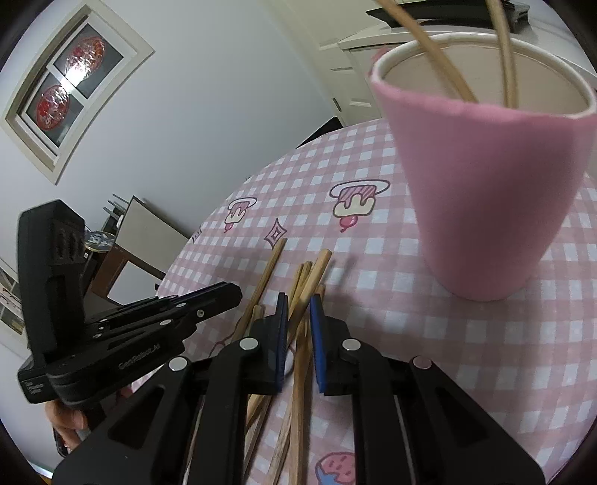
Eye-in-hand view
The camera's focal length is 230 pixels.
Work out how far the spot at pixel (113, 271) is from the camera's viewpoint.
Around 75.5 cm.

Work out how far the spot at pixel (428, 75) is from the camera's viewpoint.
Around 6.5 cm.

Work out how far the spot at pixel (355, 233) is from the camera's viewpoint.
Around 16.4 cm.

